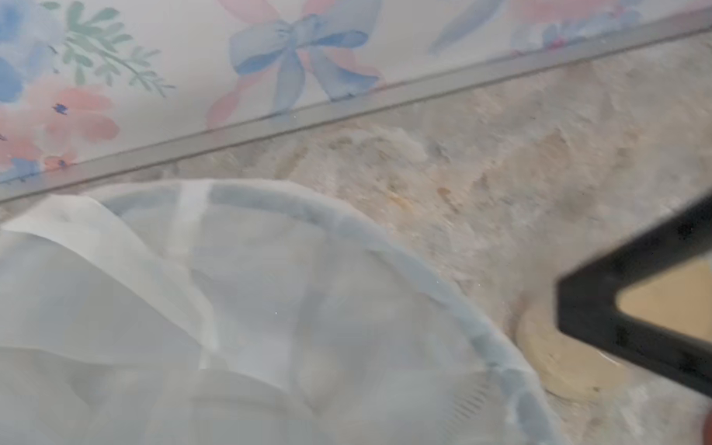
- depth reading for the spot at <9, 19>: 38.4 centimeters
- the spot at <373, 273> camera distance: 20.4 centimeters
- the spot at <3, 331> distance to camera: 16.6 centimeters
